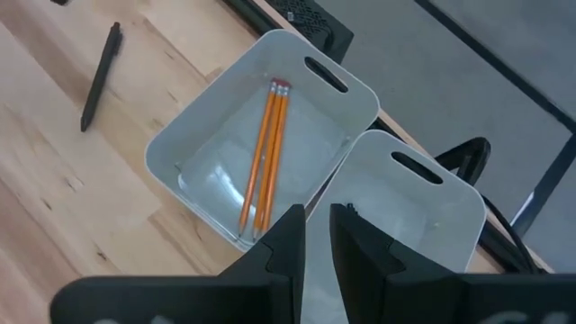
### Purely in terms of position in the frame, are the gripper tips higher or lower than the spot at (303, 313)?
Higher

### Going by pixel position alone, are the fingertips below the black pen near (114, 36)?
Yes

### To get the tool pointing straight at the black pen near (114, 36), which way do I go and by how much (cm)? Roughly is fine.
22 cm left; 8 cm up

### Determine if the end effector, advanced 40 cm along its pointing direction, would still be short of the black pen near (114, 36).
No

